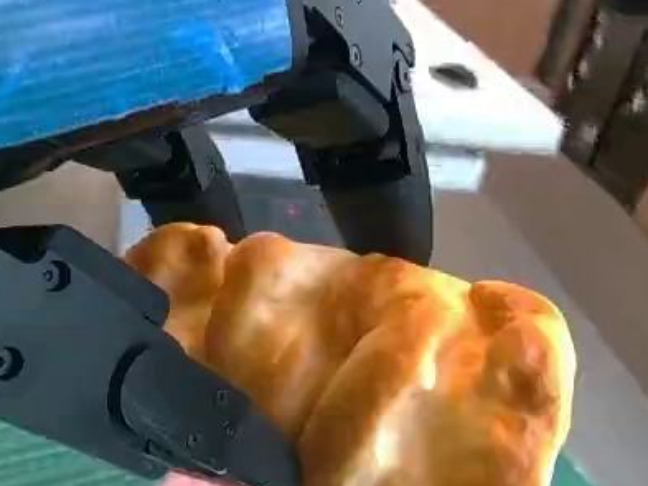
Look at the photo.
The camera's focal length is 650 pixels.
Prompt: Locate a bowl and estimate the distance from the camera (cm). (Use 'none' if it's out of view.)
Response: none

